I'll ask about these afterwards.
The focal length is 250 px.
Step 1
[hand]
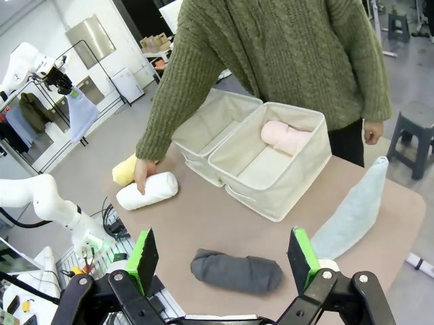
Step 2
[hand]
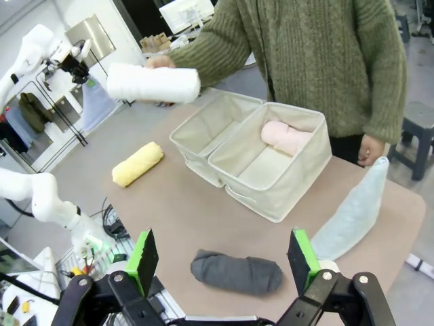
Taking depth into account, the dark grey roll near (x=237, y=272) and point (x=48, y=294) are 3.0 feet apart.
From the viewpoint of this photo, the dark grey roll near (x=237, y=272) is 1.6 feet away.
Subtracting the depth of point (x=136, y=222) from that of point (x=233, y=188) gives -0.5 feet.
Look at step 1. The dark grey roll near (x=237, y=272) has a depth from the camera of 1.6 feet.
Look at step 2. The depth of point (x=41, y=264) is 3.2 feet.
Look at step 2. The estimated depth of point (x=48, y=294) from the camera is 2.7 feet.
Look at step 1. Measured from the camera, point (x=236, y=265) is 1.6 feet away.
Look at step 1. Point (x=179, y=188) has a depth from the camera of 2.7 feet.
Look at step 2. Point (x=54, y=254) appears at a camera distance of 3.5 feet.
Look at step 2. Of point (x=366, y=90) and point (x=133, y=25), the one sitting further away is point (x=133, y=25).
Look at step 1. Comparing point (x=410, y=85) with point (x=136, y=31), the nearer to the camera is point (x=410, y=85).
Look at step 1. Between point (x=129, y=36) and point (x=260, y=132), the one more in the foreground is point (x=260, y=132).
